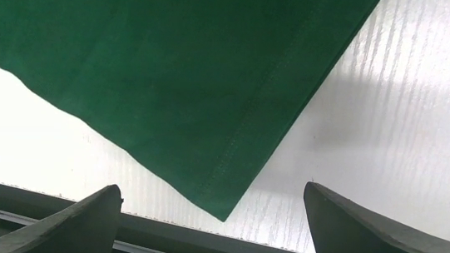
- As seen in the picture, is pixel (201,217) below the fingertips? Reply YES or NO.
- YES
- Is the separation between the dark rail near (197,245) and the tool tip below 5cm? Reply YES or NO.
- NO
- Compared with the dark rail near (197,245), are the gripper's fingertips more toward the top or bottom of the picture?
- top
